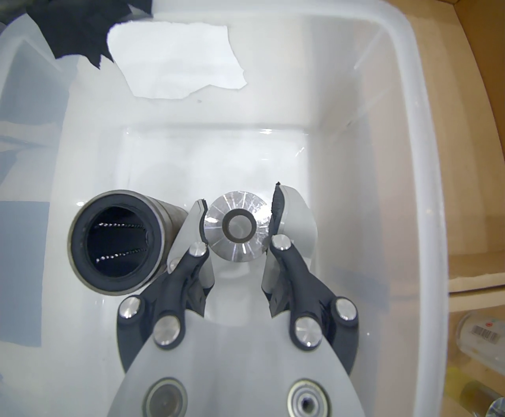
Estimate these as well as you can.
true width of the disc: 3.8 centimetres
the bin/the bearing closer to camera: the bin
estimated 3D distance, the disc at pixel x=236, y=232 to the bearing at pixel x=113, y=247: 7.0 centimetres
